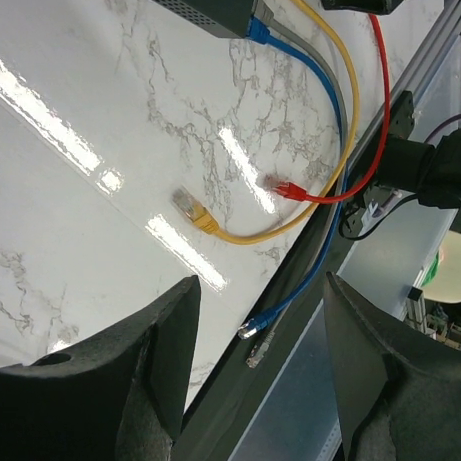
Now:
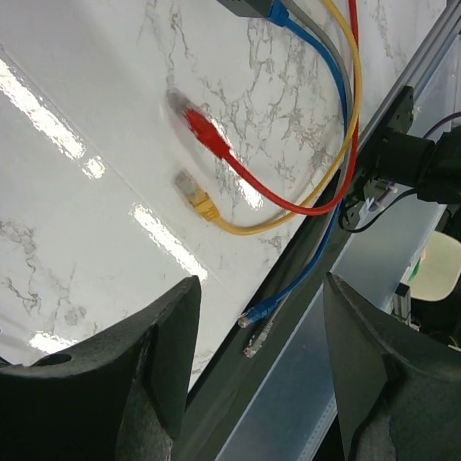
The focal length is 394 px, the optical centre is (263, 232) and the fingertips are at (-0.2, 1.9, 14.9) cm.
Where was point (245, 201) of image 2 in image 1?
[238, 215]
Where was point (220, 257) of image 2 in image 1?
[217, 269]
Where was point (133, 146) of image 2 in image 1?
[119, 168]
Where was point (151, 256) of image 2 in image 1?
[144, 272]
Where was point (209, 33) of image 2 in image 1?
[189, 56]
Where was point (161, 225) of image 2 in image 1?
[155, 241]
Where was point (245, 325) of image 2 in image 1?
[245, 336]
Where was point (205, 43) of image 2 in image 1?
[185, 66]
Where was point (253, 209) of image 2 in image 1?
[247, 222]
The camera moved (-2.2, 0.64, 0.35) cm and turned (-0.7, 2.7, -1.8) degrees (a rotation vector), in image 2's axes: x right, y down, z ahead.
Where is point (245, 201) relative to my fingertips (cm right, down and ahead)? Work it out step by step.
In image 1: (238, 215)
Lens distortion: small
Corrected for the turn = (238, 215) rotated by (0.7, -2.7, 1.8) degrees = (220, 209)
Parallax in x = 220 − 245 = -25 px
Pixels from centre = 220 − 263 = -43 px
Depth = (focal length × move right − pixels from centre × move ahead) ÷ parallax = (394 × (-2.2) − (-43) × 0.35) ÷ (-25) = (-866.8 − (-15.05)) ÷ (-25) = -851.75 ÷ (-25) = 34.1 cm
Right of the camera = (x − centre x) × depth ÷ focal length = (245 − 263) × 34.1 ÷ 394 = -1.6 cm
Down from the camera = (y − centre y) × depth ÷ focal length = (201 − 232) × 34.1 ÷ 394 = -2.7 cm
Offset = (right, down, depth) − fingertips = (-1.6, -2.7, 34.1) − (-0.2, 1.9, 14.9) = (-1.4, -4.6, 19.2) cm
Would the fingertips close on that exact spot? no
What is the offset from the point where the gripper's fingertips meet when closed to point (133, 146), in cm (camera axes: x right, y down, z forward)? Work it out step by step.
In image 1: (119, 168)
Lens distortion: small
Corrected for the turn = (119, 168) rotated by (0.7, -2.7, 1.8) degrees = (99, 157)
Parallax in x = 99 − 133 = -34 px
Pixels from centre = 99 − 263 = -164 px
Depth = (focal length × move right − pixels from centre × move ahead) ÷ parallax = (394 × (-2.2) − (-164) × 0.35) ÷ (-34) = (-866.8 − (-57.4)) ÷ (-34) = -809.4 ÷ (-34) = 23.8 cm
Right of the camera = (x − centre x) × depth ÷ focal length = (133 − 263) × 23.8 ÷ 394 = -7.9 cm
Down from the camera = (y − centre y) × depth ÷ focal length = (146 − 232) × 23.8 ÷ 394 = -5.2 cm
Offset = (right, down, depth) − fingertips = (-7.9, -5.2, 23.8) − (-0.2, 1.9, 14.9) = (-7.7, -7.1, 8.9) cm
Would the fingertips close on that exact spot? no
